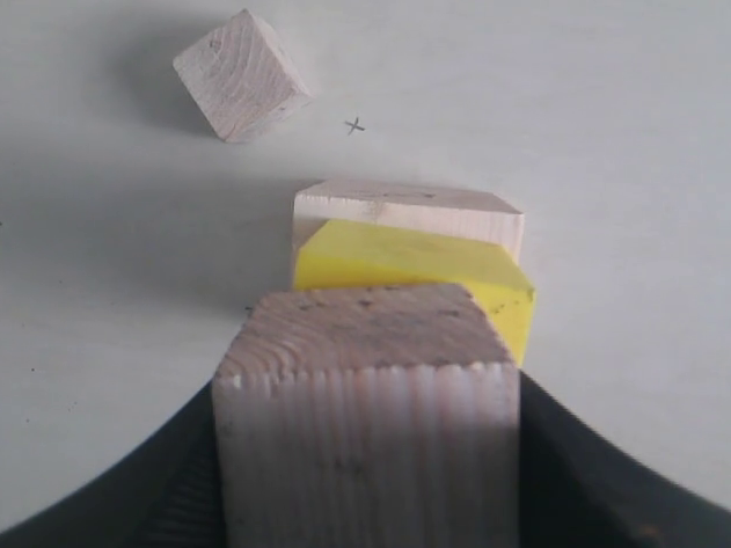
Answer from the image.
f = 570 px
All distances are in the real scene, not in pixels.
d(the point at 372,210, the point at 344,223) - 12 millimetres.
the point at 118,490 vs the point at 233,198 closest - The point at 118,490.
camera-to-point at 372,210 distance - 200 millimetres.
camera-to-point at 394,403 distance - 90 millimetres.
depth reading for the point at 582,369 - 289 millimetres.
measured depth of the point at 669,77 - 256 millimetres.
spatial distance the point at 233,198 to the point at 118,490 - 223 millimetres.
